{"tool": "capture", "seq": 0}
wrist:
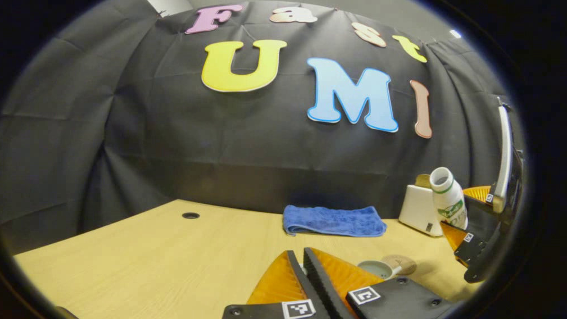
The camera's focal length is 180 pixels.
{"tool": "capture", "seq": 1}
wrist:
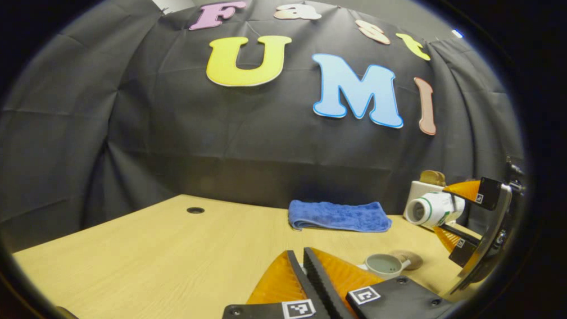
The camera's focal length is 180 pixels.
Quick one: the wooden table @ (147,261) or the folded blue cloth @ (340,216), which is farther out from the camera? The folded blue cloth, it's more distant.
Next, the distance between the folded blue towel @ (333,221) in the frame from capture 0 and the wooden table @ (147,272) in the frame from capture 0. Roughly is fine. About 524 millimeters.
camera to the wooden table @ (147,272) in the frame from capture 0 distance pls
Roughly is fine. It's roughly 173 millimeters from the lens.
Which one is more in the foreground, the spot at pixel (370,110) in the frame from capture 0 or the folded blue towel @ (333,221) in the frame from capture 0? It's the folded blue towel @ (333,221) in the frame from capture 0.
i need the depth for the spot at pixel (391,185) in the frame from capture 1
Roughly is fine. Close to 642 millimeters.
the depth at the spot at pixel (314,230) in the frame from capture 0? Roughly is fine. The depth is 482 millimeters.
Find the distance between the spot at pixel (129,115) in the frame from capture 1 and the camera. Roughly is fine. 566 millimeters from the camera.
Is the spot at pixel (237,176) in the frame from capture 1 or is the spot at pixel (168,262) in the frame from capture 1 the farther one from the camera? Looks like the spot at pixel (237,176) in the frame from capture 1.
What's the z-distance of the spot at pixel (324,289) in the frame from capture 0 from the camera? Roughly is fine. Somewhere near 70 millimeters.
